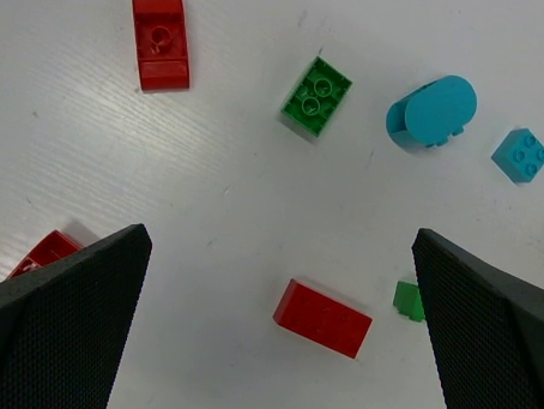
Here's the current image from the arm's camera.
Tell me how long the red brick seen at 322,318 is, end to end. Answer: 6.6 cm
How wide does the small teal brick seen at 520,155 measure? Answer: 3.6 cm
Grasp planning: width of the red brick seen at 322,318? Answer: 3.3 cm
What distance separates the small green brick seen at 408,299 from the camera? Answer: 34.2 cm
Estimate the camera's range to the small teal brick seen at 520,155. Answer: 36.9 cm
